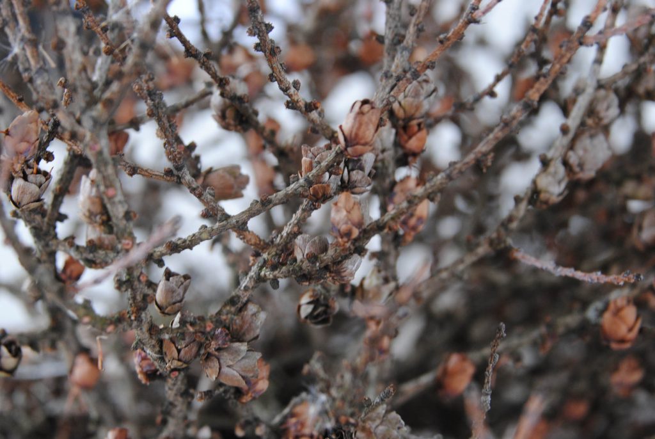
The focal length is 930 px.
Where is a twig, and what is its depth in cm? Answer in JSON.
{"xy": [248, 212], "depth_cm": 25.4}
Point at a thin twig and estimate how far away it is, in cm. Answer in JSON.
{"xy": [574, 272], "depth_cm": 27.5}
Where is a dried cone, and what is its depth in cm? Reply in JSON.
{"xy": [414, 214], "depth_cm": 29.0}
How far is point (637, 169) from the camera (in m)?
0.360
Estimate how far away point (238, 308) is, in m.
0.264
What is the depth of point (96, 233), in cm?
28.2
